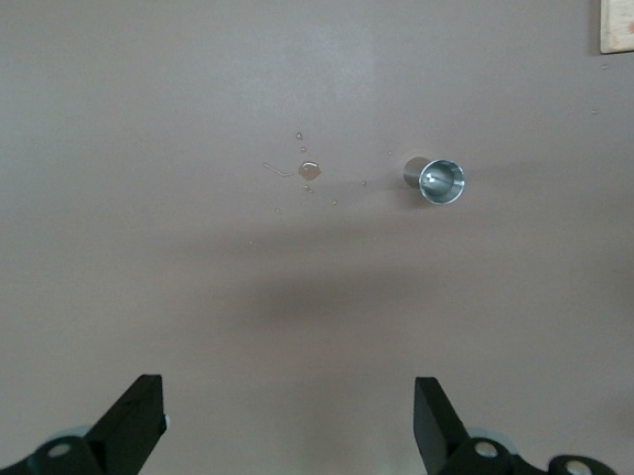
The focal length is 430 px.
<question>How much must you move, and which ways, to put your fingers on the small steel jigger at <441, 181>? Use centimeters.</question>
<answer>Right 14.9 cm, then up 8.0 cm, then forward 32.5 cm</answer>
